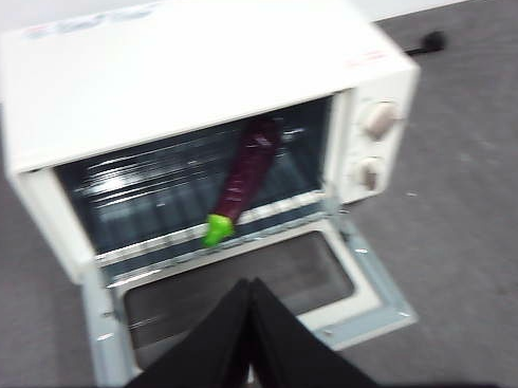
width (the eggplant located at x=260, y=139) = 3.4 centimeters
